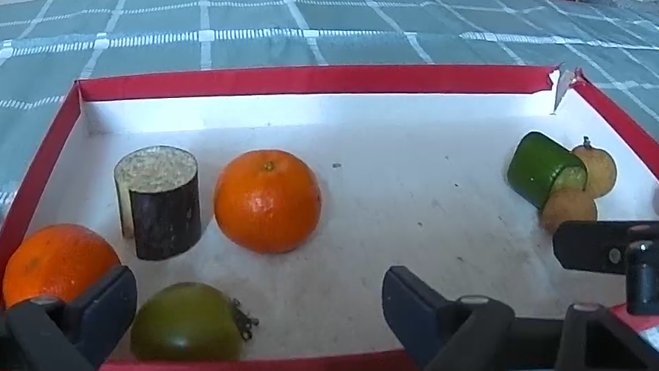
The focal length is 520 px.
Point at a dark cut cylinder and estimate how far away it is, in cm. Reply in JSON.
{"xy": [159, 201], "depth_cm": 19.2}
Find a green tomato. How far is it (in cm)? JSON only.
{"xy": [186, 323], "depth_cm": 14.5}
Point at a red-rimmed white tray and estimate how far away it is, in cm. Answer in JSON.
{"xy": [309, 78], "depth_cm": 29.4}
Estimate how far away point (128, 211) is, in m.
0.197
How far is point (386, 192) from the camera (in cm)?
24.6
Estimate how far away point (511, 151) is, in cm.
27.7
